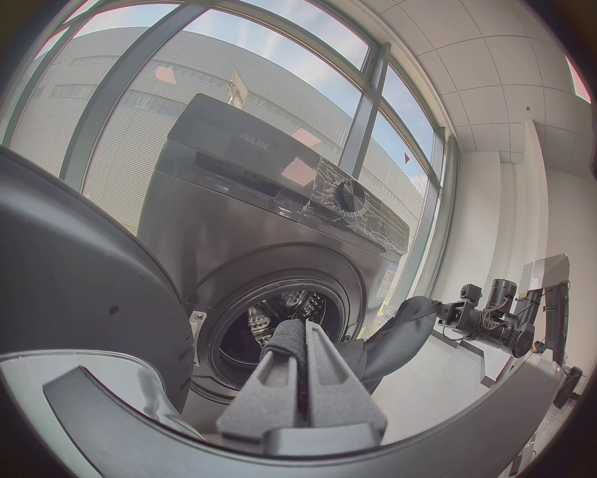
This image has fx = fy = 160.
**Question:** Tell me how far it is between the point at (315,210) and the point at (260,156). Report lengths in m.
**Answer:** 0.116 m

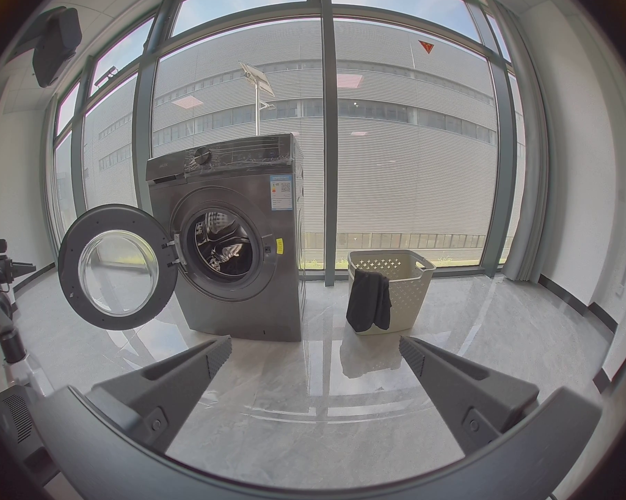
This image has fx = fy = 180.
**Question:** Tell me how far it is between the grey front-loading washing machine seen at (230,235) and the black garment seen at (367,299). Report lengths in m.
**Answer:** 0.601 m

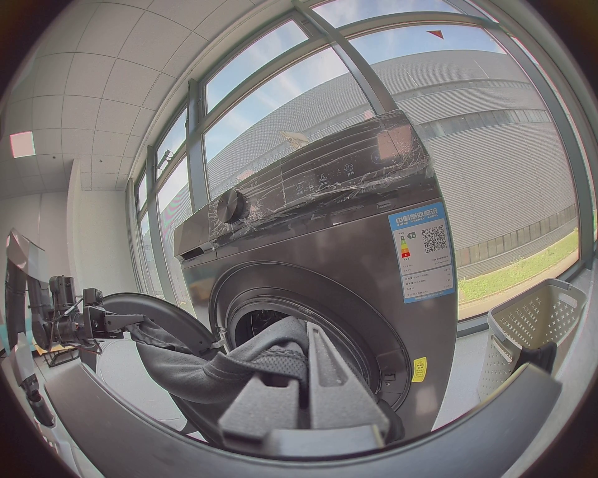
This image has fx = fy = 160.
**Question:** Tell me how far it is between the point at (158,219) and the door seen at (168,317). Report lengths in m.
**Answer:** 2.510 m

